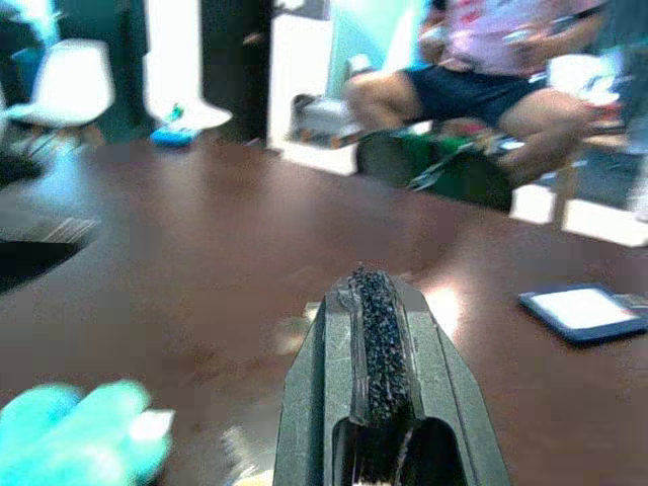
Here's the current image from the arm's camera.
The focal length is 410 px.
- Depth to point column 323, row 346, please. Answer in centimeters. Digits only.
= 8.1
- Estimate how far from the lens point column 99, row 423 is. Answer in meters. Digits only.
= 0.185
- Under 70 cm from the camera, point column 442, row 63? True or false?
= False.
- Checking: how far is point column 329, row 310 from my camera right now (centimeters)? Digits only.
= 8.8
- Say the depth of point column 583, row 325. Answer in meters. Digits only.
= 0.342
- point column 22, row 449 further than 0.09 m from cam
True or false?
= True.
